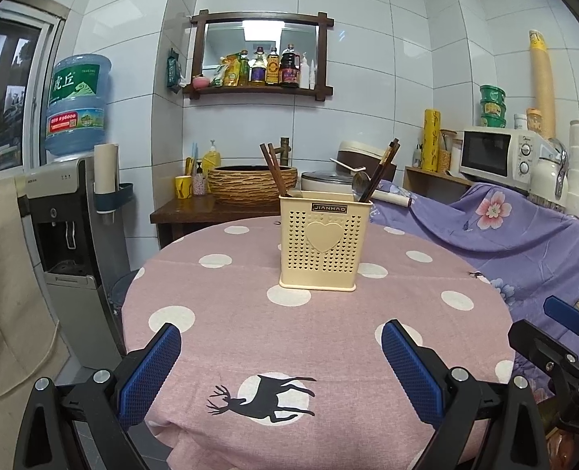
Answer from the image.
**Question:** From where this photo was taken, how far away is the cream perforated utensil holder @ (324, 242)? Measure in inches.
**Answer:** Around 15.5 in.

**Question:** What's the camera-distance offset of the metal spoon @ (360, 183) beyond the round pink polka-dot table @ (242, 344)? Measure in inches.
**Answer:** 4.4 in farther.

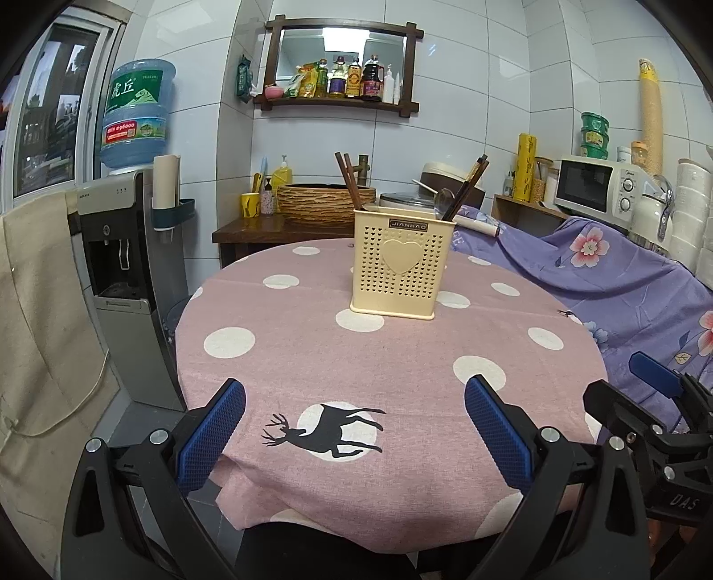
**Question:** From where this photo was taken, how far away is point (484, 271)? Measure in inches.
**Answer:** Around 26.2 in.

**Question:** What's the camera-distance offset of the woven basket @ (325, 205) beyond point (410, 403)? Measure in inches.
**Answer:** 24.4 in farther.

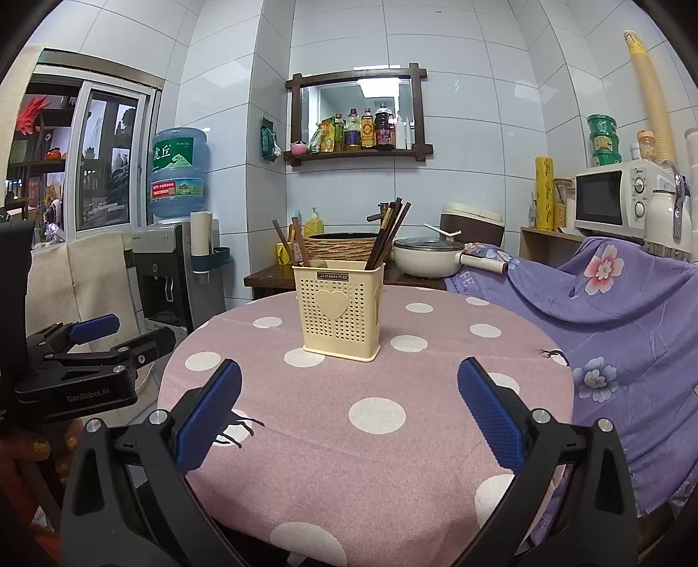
**Question:** From where this photo was taken, how far away is the cream perforated utensil holder @ (339, 305)? Measure in inches.
**Answer:** Around 16.8 in.

**Question:** What's the camera-distance offset of the round table @ (393, 371) beyond point (463, 462)? Measure in inches.
**Answer:** 7.5 in farther.

